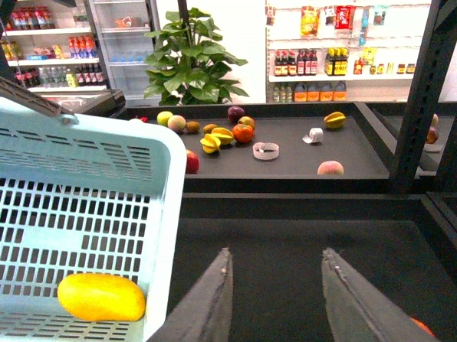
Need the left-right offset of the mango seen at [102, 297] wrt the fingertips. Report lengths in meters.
0.211 to the left

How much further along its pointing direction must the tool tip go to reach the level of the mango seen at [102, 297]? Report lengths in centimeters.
21.6

